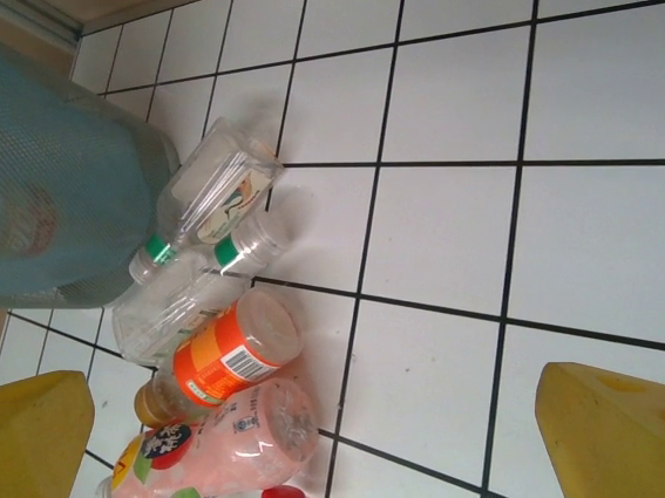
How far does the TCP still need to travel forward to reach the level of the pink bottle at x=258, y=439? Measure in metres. Approx. 0.126 metres.
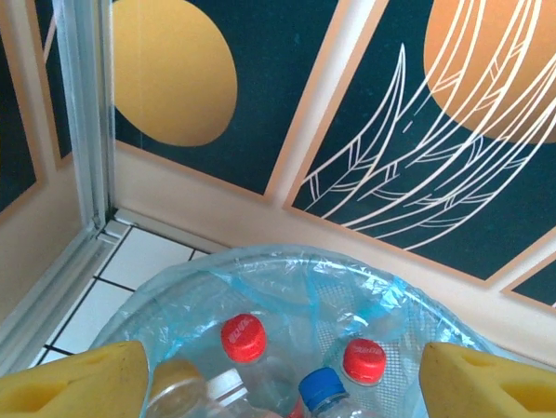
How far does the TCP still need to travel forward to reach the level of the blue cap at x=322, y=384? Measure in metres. Approx. 0.112 metres.
